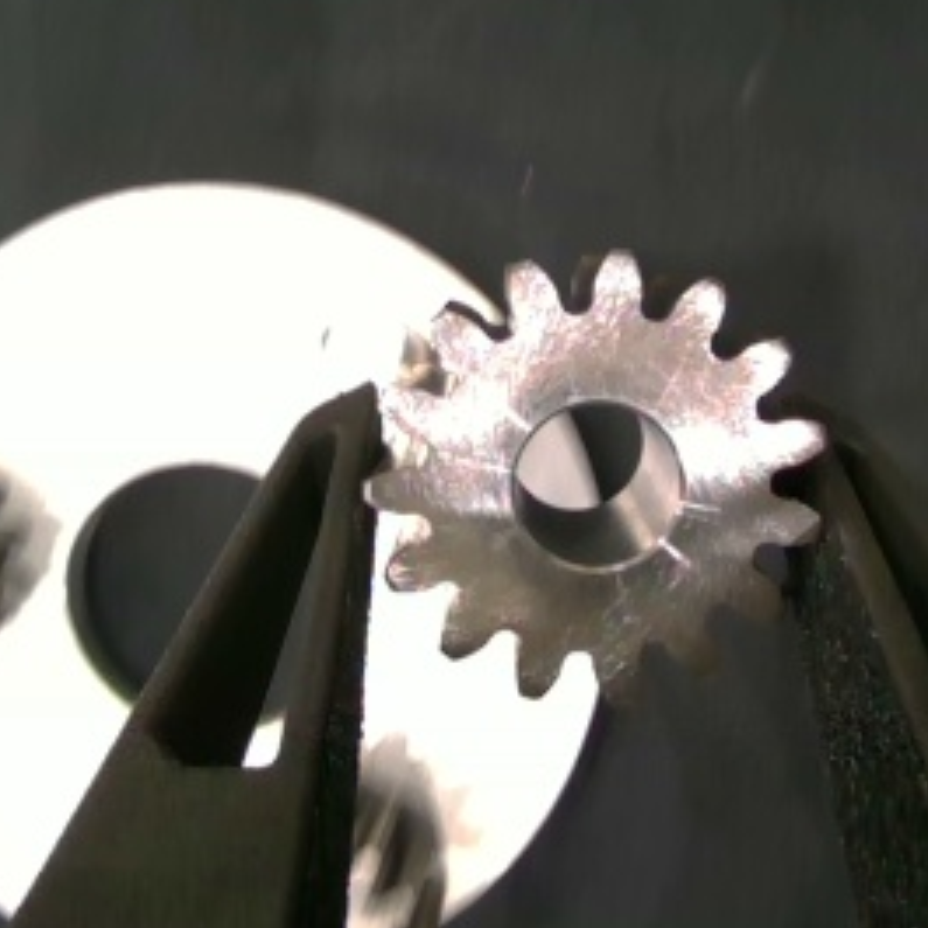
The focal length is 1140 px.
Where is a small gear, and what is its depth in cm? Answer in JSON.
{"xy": [593, 565], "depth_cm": 10.3}
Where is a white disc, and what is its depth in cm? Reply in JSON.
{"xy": [134, 344], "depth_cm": 19.4}
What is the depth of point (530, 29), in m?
0.189
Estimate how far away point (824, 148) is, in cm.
18.8
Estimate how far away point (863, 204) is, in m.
0.189
